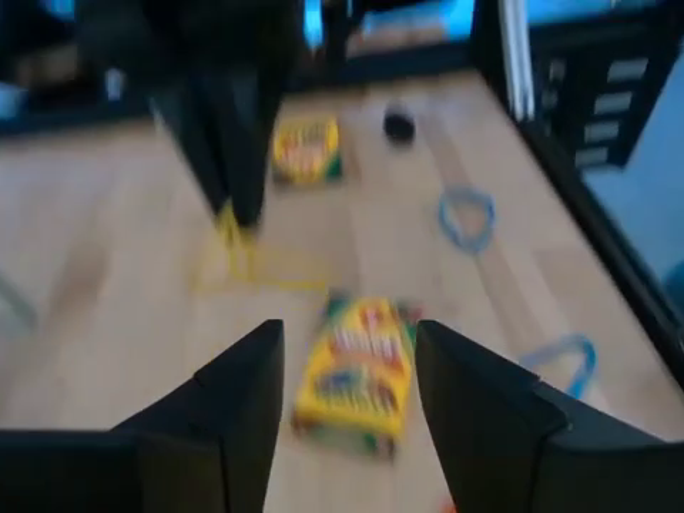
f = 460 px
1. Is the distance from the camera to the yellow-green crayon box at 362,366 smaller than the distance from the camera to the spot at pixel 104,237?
yep
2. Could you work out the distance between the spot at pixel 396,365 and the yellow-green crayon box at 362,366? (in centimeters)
Measured point to point, the spot at pixel 396,365 and the yellow-green crayon box at 362,366 are 2.3 centimeters apart.
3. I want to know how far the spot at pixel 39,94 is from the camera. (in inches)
The depth of the spot at pixel 39,94 is 7.2 inches.
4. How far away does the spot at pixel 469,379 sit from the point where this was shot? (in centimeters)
The distance between the lens and the spot at pixel 469,379 is 7.9 centimeters.
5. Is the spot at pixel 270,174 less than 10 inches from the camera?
nope
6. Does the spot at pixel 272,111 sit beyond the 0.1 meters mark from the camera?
yep
